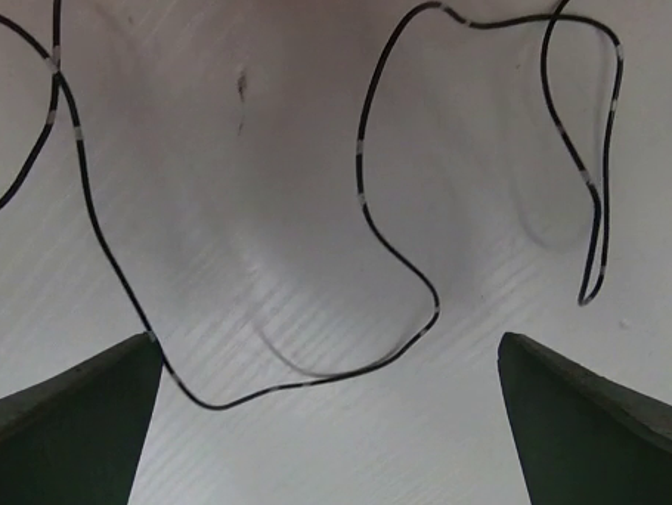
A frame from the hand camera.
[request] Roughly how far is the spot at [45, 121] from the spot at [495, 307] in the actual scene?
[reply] 0.140 m
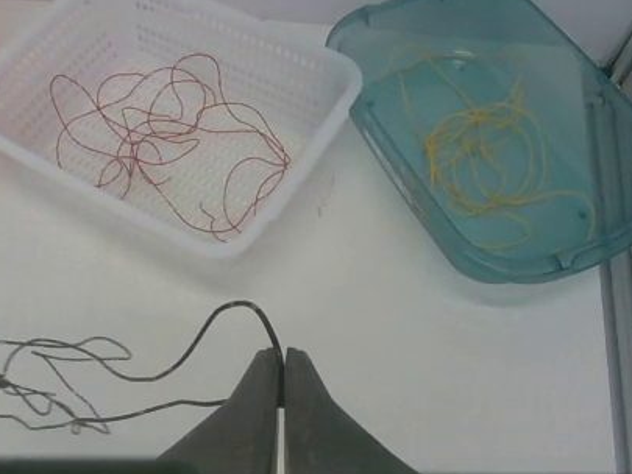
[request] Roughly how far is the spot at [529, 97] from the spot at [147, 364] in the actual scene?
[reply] 0.533 m
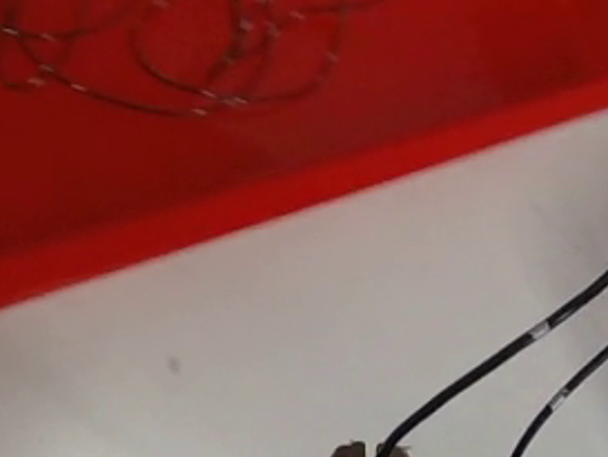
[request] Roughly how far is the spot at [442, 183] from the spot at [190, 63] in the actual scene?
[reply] 0.132 m
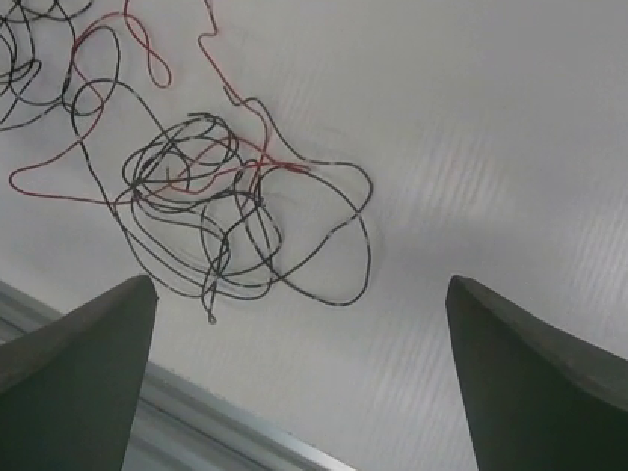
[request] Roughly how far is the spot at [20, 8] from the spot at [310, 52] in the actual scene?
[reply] 0.207 m
